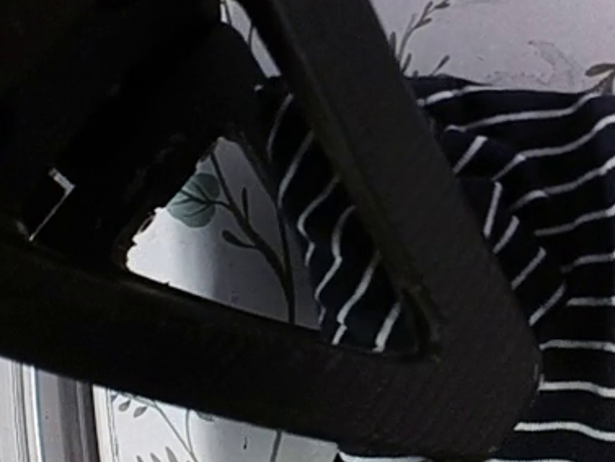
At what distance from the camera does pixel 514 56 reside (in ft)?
0.337

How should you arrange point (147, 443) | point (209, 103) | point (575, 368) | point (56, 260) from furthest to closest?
point (147, 443) → point (209, 103) → point (575, 368) → point (56, 260)

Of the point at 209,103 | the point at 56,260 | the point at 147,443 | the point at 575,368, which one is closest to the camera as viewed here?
the point at 56,260

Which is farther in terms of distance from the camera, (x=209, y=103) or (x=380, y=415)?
(x=209, y=103)

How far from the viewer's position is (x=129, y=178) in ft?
0.333

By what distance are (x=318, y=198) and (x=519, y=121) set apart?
3.9cm

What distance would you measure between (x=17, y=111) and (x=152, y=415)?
0.385 ft

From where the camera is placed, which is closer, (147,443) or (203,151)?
(203,151)

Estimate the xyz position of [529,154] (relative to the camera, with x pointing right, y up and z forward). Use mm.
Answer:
(39, 13, 91)

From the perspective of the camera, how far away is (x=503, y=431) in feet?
0.196

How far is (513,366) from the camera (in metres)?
0.059

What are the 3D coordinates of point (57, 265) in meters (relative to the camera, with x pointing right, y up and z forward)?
(-0.021, -0.003, 0.044)

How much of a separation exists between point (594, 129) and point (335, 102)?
0.189 ft

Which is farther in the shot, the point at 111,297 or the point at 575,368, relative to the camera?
the point at 575,368

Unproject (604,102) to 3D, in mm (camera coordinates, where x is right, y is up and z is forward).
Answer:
(52, 22, 85)

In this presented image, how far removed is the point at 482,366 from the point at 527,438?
3.5cm

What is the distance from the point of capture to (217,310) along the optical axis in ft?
0.163

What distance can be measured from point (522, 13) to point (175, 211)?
0.336 feet

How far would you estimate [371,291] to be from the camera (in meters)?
0.085

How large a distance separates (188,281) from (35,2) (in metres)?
0.107

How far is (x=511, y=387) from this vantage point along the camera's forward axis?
0.195ft

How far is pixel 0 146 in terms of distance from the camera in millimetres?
45

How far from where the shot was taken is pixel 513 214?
0.088m
